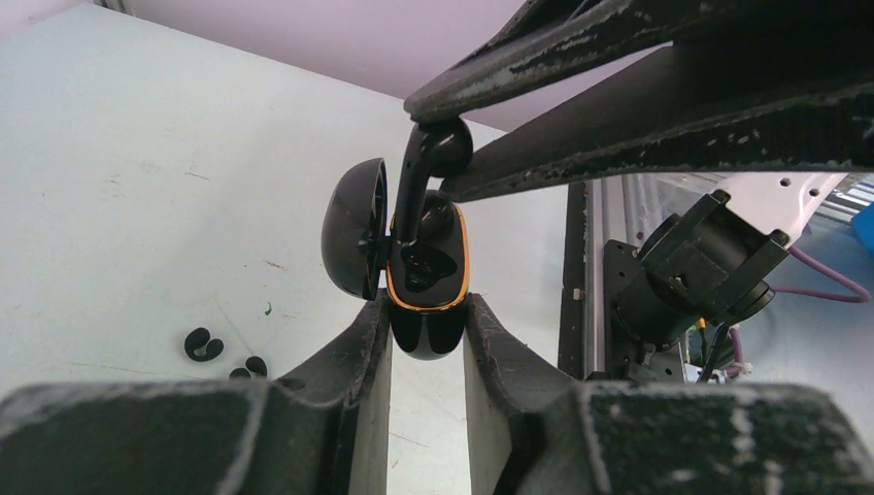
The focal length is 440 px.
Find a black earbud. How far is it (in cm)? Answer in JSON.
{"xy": [204, 350], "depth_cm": 33.4}
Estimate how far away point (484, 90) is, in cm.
8.5
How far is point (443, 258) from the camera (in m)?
0.121
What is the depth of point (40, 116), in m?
0.454
